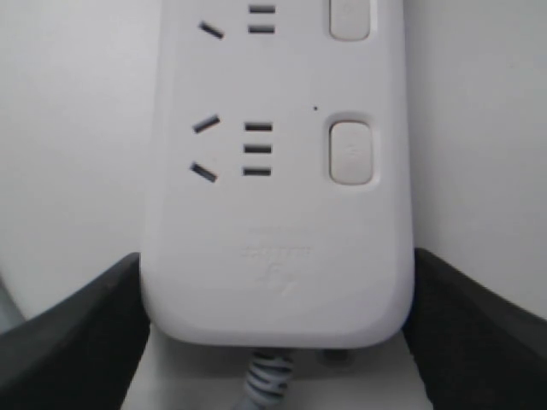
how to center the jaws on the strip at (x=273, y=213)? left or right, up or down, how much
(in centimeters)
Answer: 0.1 cm to the left / 2.8 cm up
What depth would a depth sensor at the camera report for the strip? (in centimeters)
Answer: 10.7 cm
